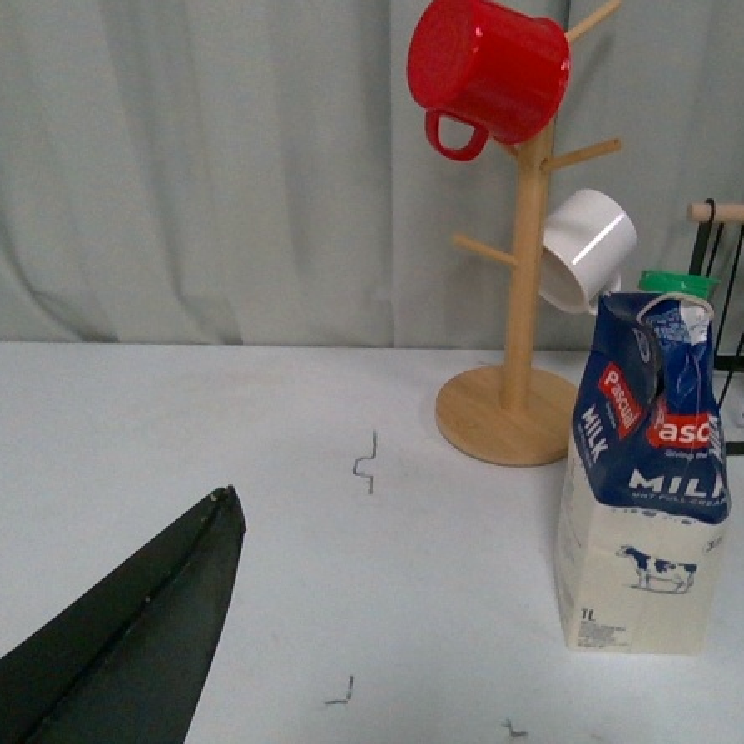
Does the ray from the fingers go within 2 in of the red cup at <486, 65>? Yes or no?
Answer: yes
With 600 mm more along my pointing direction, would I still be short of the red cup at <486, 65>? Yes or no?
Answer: no
